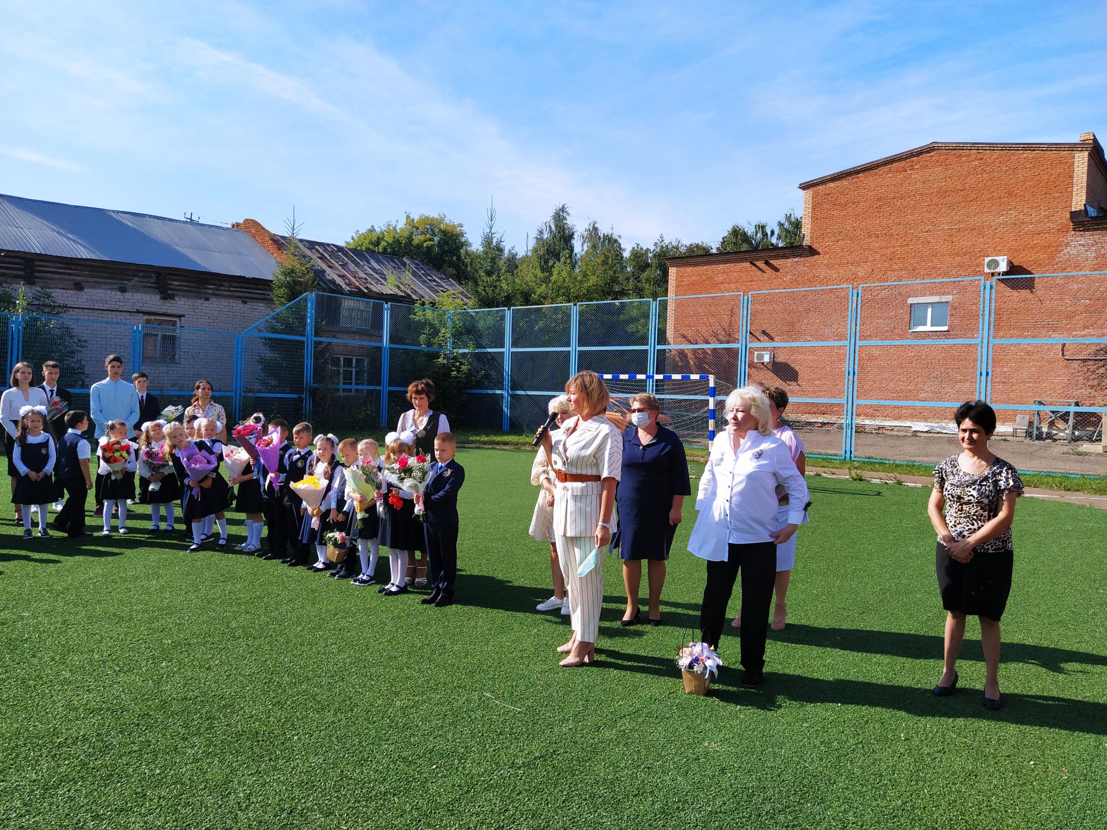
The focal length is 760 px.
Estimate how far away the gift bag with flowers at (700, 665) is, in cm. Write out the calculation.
Edges: (700, 642), (700, 695)
True size ≈ 28.8 cm
Size in the image = 695 - 642 = 53 px
Depth = focal length × true size / size in the image = 760 × 28.8 / 53 = 413.0 cm
